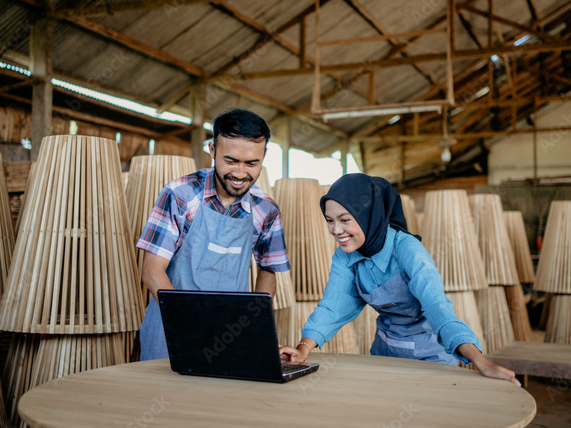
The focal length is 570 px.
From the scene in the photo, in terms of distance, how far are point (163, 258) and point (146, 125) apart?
27.3 feet

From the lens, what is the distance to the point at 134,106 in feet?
31.2

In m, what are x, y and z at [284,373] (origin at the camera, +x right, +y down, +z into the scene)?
(0.00, 0.46, 1.64)

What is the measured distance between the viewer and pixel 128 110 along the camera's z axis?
9.34m

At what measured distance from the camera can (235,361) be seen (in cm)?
163

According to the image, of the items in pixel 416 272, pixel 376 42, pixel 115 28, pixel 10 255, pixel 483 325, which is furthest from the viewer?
pixel 376 42

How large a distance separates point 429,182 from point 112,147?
1646 cm

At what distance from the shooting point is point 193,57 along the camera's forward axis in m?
9.51

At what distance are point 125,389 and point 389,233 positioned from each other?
113 cm

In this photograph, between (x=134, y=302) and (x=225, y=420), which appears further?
(x=134, y=302)

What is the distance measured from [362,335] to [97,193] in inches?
117

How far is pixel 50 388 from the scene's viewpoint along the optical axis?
5.08 ft

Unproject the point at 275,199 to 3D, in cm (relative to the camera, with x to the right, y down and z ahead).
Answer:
(-7, -10, 388)

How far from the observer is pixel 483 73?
46.4ft

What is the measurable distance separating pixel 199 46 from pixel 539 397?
701 centimetres

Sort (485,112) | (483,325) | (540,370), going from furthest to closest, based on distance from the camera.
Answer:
(485,112)
(483,325)
(540,370)

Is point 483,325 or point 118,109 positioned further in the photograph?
point 118,109

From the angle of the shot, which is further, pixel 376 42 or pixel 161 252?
pixel 376 42

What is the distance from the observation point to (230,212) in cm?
234

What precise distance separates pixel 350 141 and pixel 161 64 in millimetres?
7248

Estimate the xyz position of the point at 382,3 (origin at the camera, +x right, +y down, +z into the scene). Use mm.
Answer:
(1662, -3619, 9881)

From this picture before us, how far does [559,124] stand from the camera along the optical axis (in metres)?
16.5

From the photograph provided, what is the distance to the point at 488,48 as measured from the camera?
8.99 m
